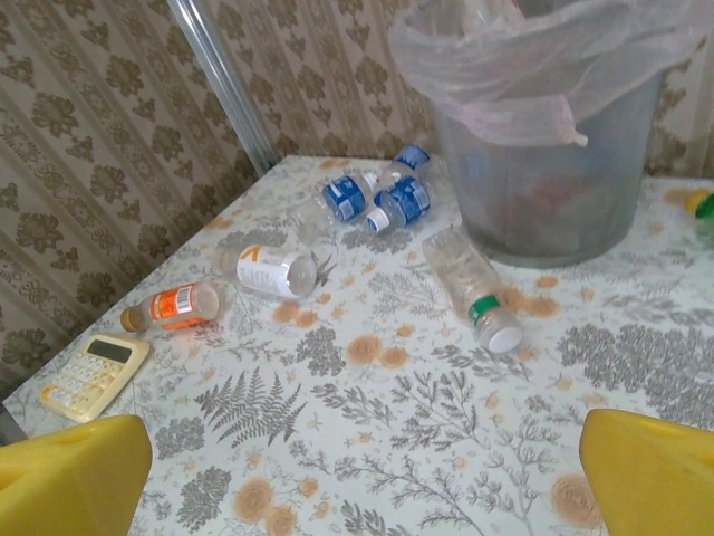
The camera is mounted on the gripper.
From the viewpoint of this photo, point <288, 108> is 0.91 m away.
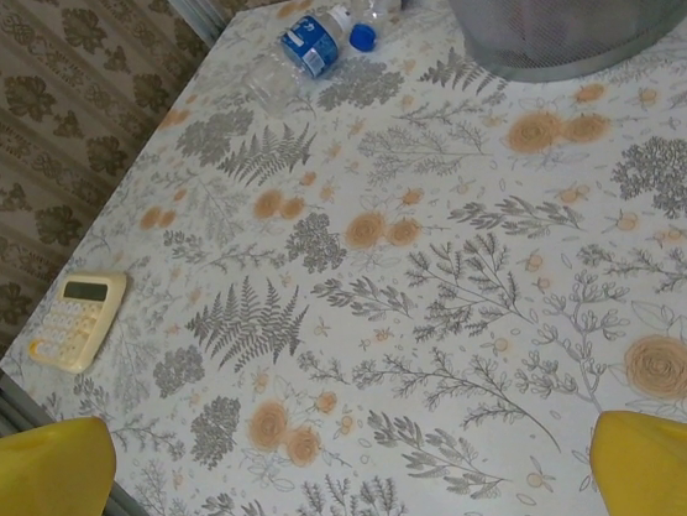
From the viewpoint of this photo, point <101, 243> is 0.71 m away.
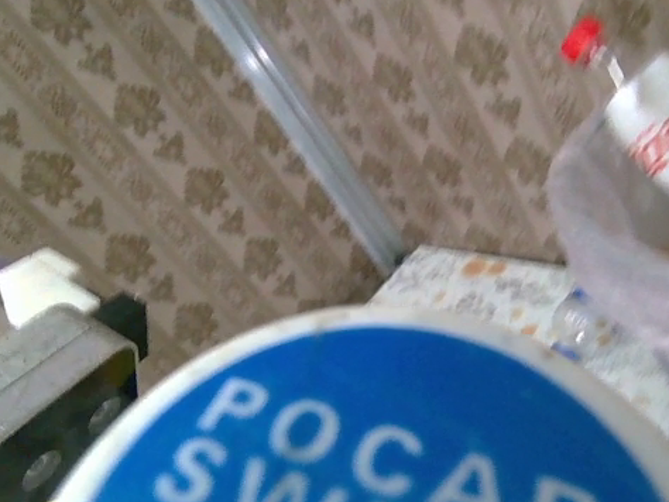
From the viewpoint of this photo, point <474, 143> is 0.66 m away.
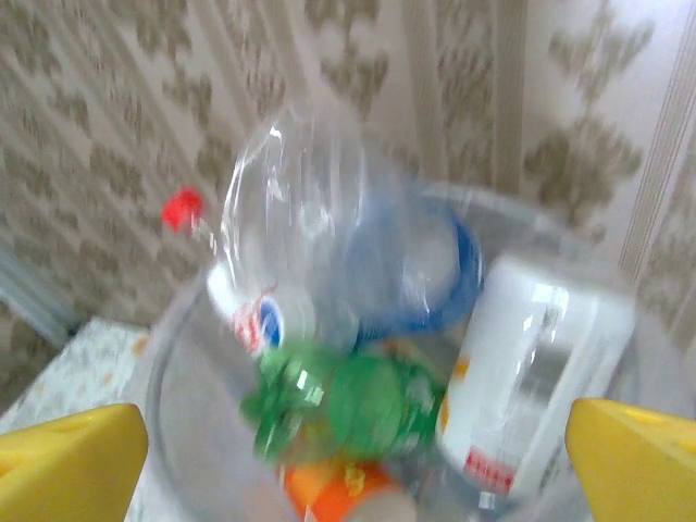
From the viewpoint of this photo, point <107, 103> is 0.37 m away.
